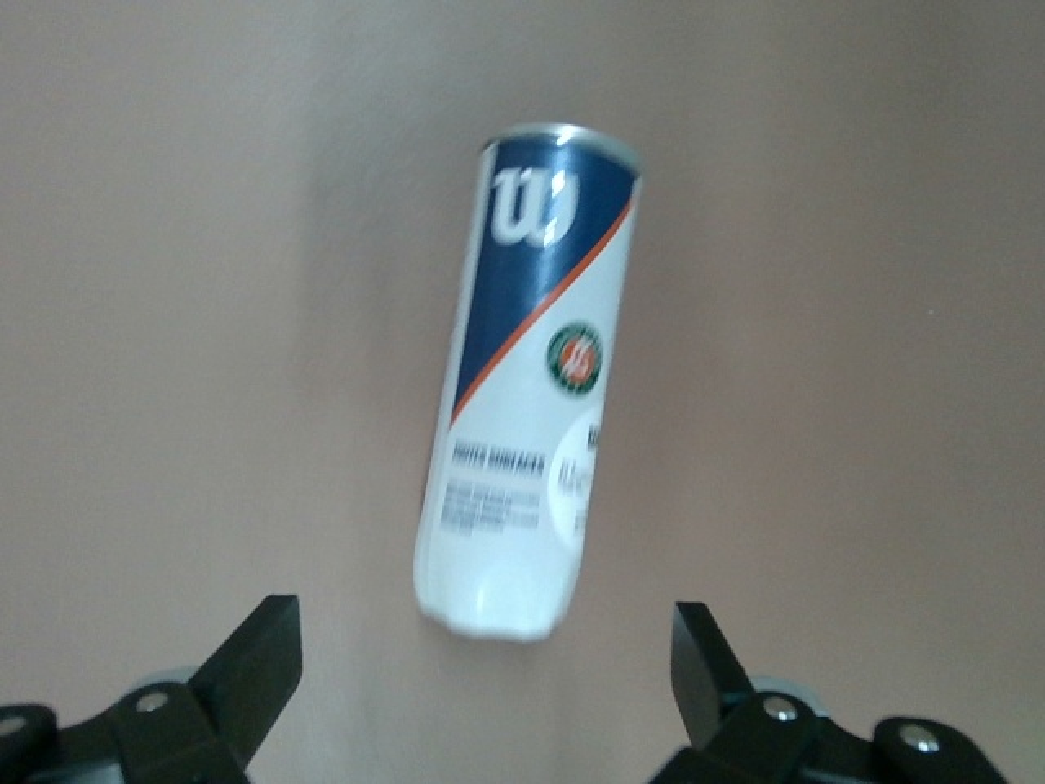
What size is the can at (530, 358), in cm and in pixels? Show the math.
Actual size ≈ 21.4 cm
Opposite edges: (484, 636), (569, 124)
Size in the image = sqrt((569 - 484)^2 + (636 - 124)^2) = 519 px
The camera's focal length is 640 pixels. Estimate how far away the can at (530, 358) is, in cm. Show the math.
Distance from the camera = focal length * actual size / size in the image = 640 * 21.4 / 519 = 26.4 cm
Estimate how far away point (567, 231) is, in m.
0.259
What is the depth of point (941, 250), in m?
0.388
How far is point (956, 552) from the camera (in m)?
0.387
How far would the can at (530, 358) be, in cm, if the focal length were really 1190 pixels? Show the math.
Distance from the camera = focal length * actual size / size in the image = 1190 * 21.4 / 519 = 49.1 cm
